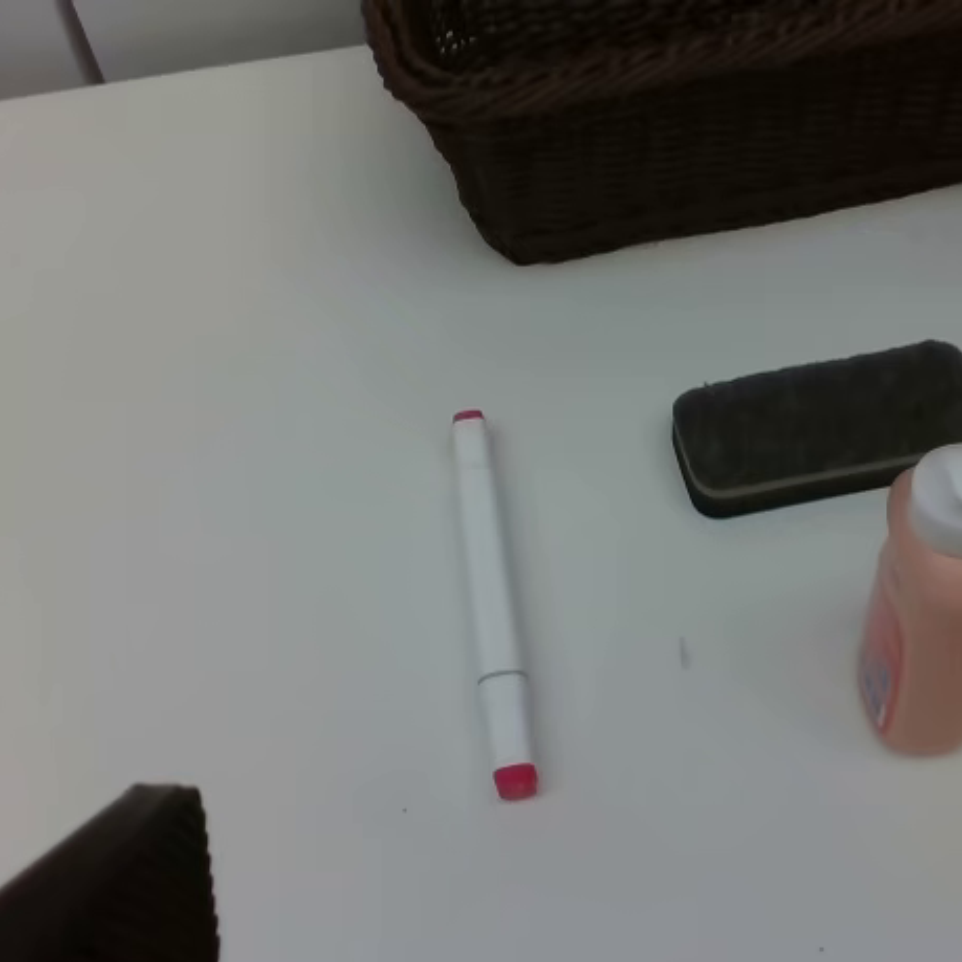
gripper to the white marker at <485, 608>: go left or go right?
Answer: Left.
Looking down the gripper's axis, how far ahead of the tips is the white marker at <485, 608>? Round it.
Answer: 0.27 m.
